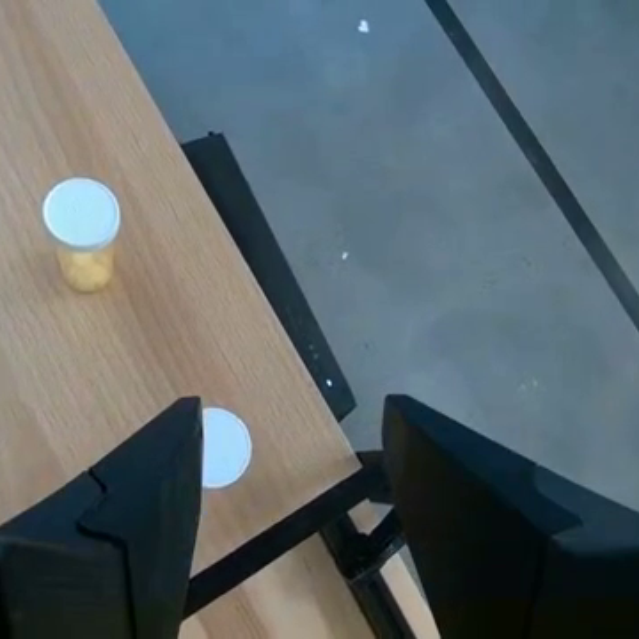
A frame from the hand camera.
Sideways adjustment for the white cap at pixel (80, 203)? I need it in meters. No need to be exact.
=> 0.07 m to the left, approximately.
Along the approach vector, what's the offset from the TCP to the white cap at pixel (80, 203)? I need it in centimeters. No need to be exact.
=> 11 cm forward.
